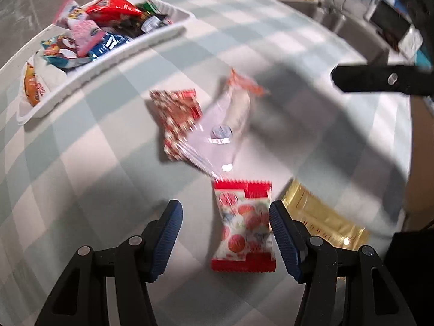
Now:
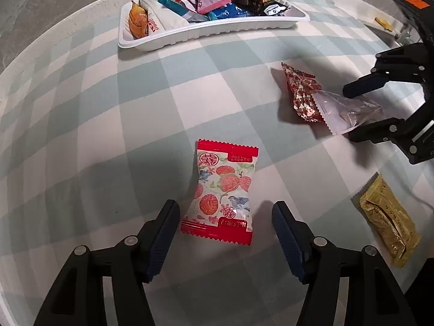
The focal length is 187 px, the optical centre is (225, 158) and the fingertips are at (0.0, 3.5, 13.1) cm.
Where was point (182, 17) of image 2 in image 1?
[63, 69]
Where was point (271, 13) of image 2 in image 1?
[149, 29]
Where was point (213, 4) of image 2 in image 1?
[90, 42]
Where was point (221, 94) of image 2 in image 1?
[98, 150]
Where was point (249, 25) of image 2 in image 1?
[126, 52]
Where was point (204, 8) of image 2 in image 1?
[83, 50]
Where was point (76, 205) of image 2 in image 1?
[33, 278]
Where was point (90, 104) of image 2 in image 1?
[14, 185]
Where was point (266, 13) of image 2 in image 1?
[144, 30]
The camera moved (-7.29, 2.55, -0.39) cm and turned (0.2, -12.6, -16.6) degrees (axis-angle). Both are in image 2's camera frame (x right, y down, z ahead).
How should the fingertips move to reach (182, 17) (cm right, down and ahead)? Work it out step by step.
Match in image 1: (63, 69)
Lens distortion: too large to triangulate
Depth ~ 20.9 cm
Right of the camera ~ -6.2 cm
Down from the camera ~ -20.5 cm
Offset = (right, down, depth) - fingertips = (-6.2, -20.5, 20.9) - (0.0, 3.5, 13.1) = (-6.2, -24.0, 7.8) cm
Between the fingers? no
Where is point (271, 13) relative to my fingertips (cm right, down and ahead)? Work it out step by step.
Match in image 1: (149, 29)
Lens distortion: too large to triangulate
Depth ~ 20.7 cm
Right of the camera ~ 6.8 cm
Down from the camera ~ -21.2 cm
Offset = (right, down, depth) - fingertips = (6.8, -21.2, 20.7) - (0.0, 3.5, 13.1) = (6.8, -24.7, 7.6) cm
Between the fingers? no
